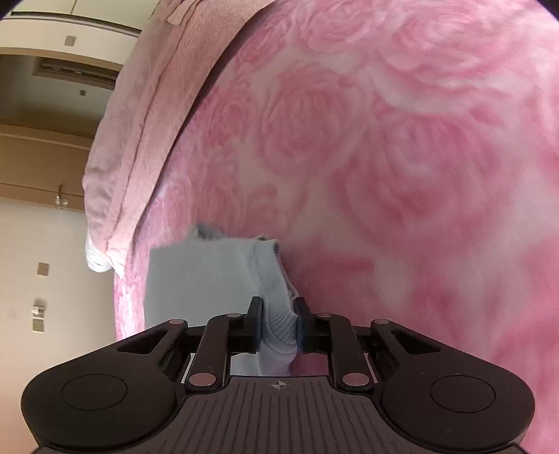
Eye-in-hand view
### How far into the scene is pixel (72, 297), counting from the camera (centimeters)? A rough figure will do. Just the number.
136

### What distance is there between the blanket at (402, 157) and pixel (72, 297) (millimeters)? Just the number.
1985

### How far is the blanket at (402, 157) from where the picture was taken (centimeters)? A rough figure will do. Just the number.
13

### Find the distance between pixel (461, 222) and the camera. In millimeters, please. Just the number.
102

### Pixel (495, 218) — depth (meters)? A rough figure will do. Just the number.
0.09

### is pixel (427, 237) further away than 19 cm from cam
No

